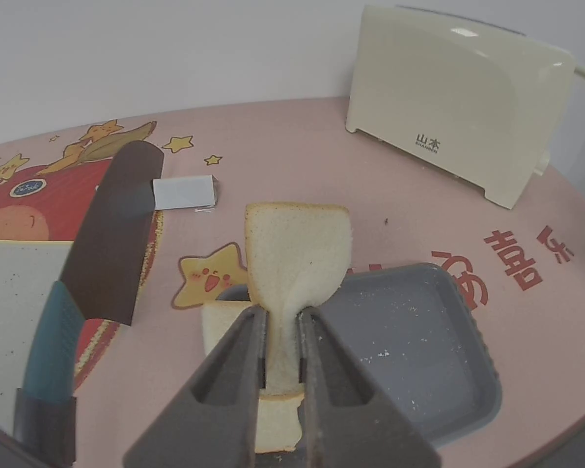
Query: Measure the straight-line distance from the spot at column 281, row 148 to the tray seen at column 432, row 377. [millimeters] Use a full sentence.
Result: The distance from the spot at column 281, row 148 to the tray seen at column 432, row 377 is 252 mm.
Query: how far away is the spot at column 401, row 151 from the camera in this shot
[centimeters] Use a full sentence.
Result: The depth of the spot at column 401, row 151 is 27.9 cm.
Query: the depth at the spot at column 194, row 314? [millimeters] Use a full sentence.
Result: The spot at column 194, row 314 appears at a camera distance of 159 mm.
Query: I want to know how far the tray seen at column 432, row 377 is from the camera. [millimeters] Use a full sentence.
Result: The tray seen at column 432, row 377 is at a depth of 132 mm.
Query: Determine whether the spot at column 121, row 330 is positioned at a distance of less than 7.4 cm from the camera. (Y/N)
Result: N
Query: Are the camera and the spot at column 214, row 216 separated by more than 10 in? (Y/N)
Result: N
